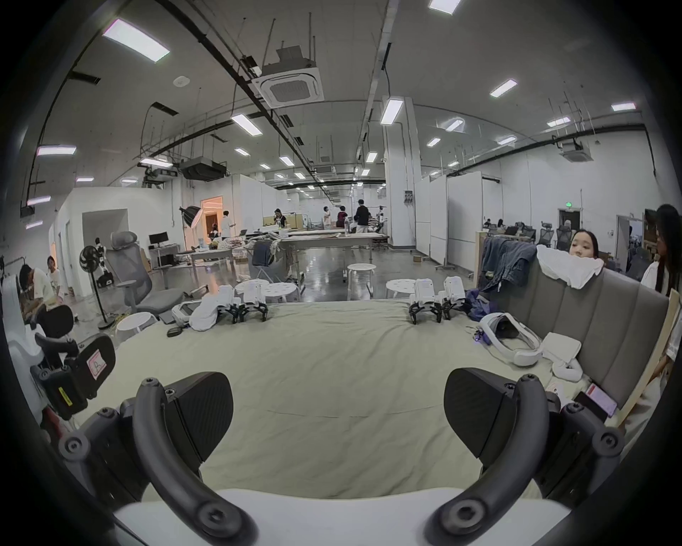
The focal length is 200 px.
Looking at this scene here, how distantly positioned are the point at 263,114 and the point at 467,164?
8002 mm

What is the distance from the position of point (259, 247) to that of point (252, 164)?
6.328m

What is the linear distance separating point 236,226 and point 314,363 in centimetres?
699.6

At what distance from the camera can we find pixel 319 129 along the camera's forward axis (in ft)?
20.080

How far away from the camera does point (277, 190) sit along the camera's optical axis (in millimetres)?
6886

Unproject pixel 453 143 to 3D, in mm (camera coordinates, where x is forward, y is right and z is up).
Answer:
(6190, 4514, 5220)

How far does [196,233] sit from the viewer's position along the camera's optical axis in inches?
236.99

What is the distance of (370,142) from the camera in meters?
6.235

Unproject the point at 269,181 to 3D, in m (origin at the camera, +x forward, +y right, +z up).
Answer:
(6.881, -2.757, 3.507)

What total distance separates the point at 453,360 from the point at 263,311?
878 millimetres

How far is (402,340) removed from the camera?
0.732m

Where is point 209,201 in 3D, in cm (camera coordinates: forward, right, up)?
(611.8, -485.2, 267.0)

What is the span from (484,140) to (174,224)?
39.676 feet

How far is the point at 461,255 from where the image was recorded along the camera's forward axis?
332.7 centimetres

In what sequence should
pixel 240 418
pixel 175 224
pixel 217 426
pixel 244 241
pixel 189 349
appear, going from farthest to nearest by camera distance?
1. pixel 175 224
2. pixel 244 241
3. pixel 189 349
4. pixel 240 418
5. pixel 217 426

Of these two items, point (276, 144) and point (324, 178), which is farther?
point (324, 178)

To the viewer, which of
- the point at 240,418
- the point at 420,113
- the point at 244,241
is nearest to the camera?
the point at 240,418

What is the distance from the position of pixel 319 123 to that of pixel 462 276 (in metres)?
6.410

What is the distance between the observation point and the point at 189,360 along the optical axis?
0.589 metres

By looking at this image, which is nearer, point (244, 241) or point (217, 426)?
point (217, 426)

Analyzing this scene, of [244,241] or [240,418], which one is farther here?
[244,241]

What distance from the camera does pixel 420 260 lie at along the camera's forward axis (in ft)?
14.161

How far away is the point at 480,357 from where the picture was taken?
21.83 inches
